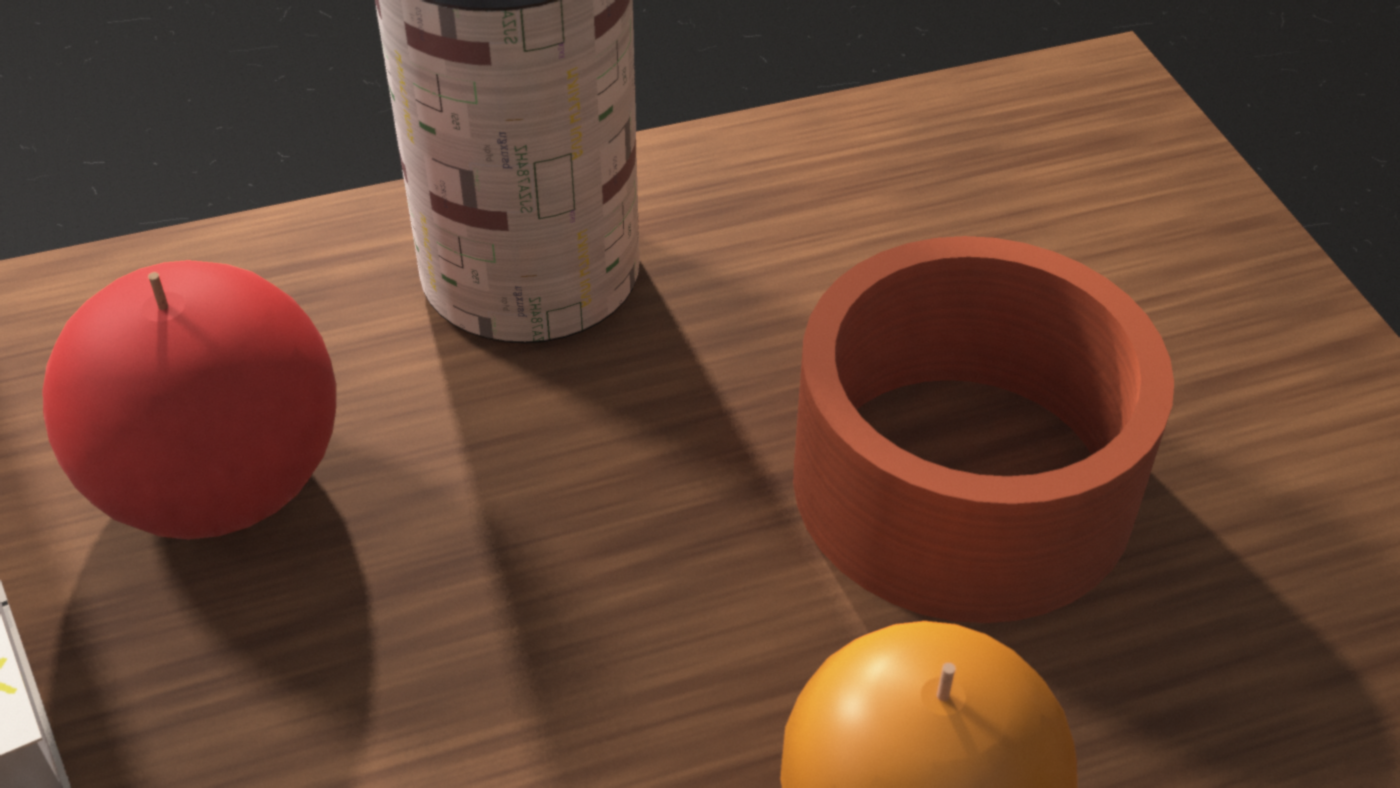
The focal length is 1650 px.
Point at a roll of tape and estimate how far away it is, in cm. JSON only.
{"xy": [1002, 342], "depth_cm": 46.0}
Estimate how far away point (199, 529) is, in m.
0.41
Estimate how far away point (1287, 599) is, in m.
0.42
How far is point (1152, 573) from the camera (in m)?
0.43
